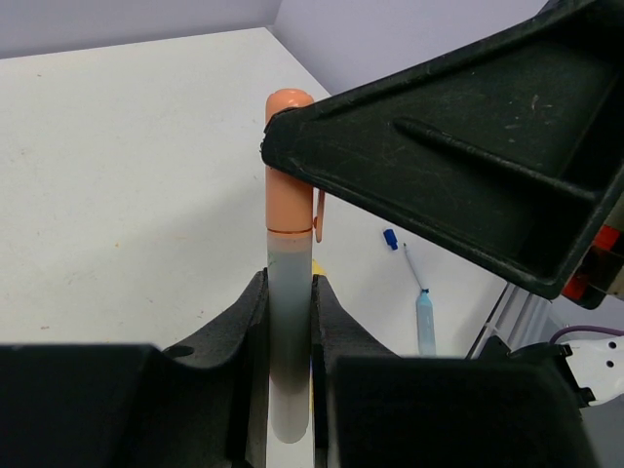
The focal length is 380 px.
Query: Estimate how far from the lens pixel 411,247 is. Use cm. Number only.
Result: 63.2
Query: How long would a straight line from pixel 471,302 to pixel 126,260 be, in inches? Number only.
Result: 20.5
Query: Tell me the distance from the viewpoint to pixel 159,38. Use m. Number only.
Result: 0.623
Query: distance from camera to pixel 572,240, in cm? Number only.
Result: 8.4
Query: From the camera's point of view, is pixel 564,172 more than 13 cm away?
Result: no
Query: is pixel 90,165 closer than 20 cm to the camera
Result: no
